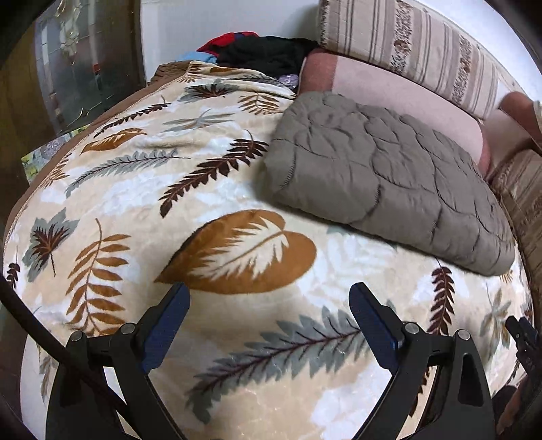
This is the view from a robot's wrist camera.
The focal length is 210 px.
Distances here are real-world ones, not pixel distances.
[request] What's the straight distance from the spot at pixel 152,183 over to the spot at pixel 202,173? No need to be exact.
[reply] ~8 centimeters.
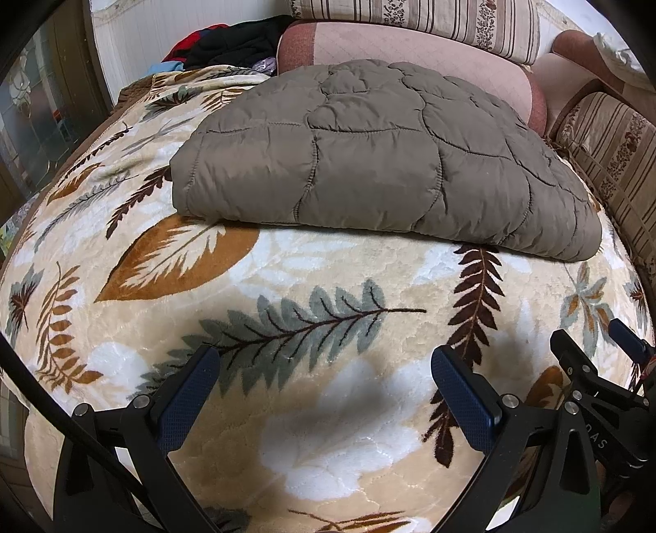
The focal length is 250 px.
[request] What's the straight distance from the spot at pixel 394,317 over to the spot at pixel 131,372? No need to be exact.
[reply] ~21 centimeters.
